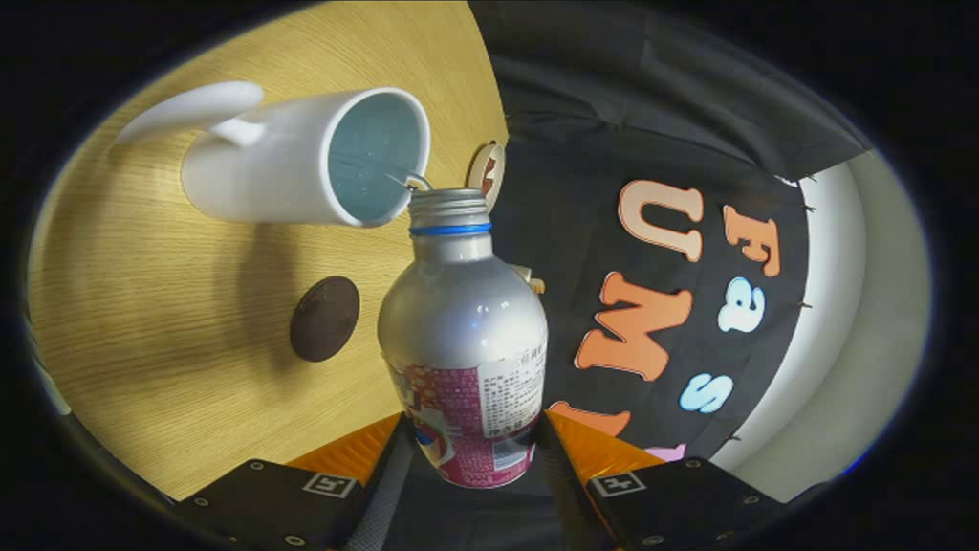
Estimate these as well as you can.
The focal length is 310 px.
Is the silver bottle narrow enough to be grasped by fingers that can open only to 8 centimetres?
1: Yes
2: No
1
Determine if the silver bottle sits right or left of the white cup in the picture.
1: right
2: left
1
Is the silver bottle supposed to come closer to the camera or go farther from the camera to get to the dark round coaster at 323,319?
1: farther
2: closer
1
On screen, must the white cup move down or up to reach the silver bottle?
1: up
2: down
2
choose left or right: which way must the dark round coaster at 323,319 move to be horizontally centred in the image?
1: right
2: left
1
